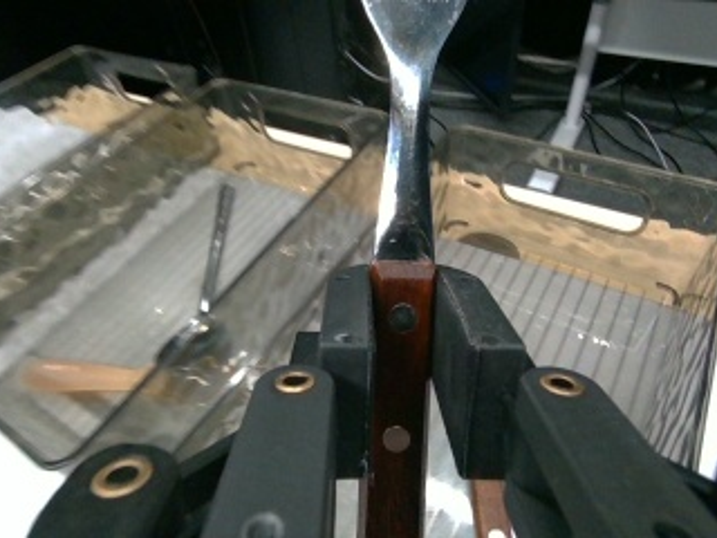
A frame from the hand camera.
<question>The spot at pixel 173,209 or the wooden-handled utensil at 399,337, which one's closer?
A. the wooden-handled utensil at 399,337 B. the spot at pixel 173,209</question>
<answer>A</answer>
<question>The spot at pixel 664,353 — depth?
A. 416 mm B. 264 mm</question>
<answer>B</answer>
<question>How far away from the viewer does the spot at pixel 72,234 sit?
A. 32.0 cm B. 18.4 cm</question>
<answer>A</answer>
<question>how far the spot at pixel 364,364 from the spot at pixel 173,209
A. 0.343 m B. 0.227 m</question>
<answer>A</answer>
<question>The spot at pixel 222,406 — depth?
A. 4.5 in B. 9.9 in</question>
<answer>B</answer>
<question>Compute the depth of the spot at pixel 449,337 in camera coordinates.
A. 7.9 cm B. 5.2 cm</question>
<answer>A</answer>
